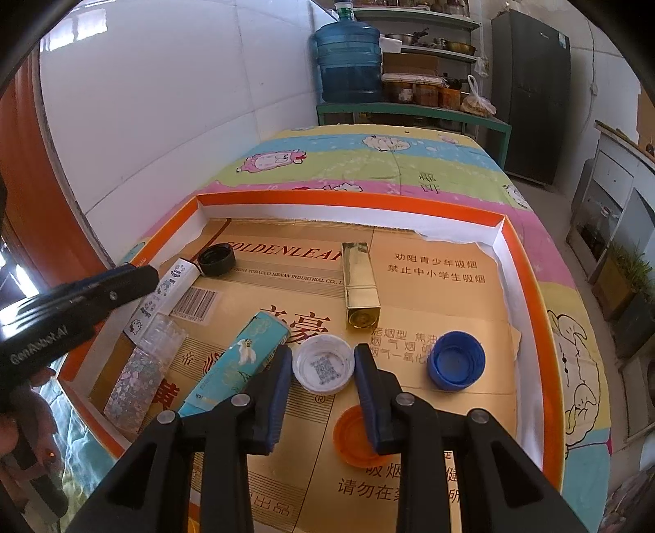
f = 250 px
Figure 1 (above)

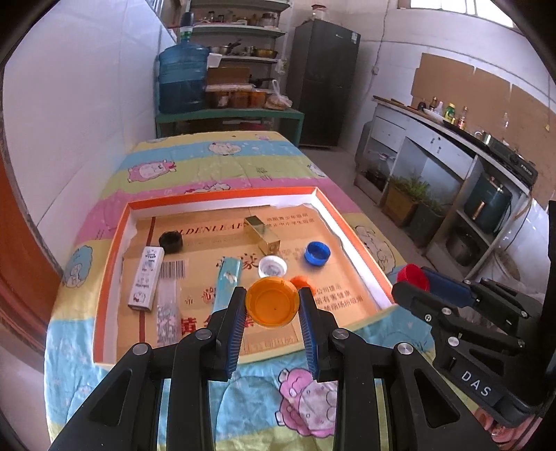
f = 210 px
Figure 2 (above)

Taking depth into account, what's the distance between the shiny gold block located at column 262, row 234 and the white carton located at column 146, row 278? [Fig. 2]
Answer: 0.141 meters
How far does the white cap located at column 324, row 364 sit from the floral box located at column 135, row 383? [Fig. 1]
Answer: 0.112 meters
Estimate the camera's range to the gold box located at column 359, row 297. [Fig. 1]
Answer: 0.129 meters
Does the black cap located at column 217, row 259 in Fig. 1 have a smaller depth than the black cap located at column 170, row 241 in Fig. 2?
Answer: yes
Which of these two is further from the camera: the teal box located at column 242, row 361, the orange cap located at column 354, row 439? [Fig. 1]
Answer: the teal box
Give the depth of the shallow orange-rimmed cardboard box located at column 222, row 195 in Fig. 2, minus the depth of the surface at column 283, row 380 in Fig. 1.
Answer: 0.213 meters
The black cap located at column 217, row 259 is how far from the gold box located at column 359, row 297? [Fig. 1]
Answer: 0.119 meters
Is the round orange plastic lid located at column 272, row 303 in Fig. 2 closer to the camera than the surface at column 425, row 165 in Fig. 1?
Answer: yes
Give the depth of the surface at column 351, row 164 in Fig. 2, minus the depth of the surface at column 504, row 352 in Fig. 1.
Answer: 1.880 meters
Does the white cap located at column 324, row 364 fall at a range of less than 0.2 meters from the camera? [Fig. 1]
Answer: yes
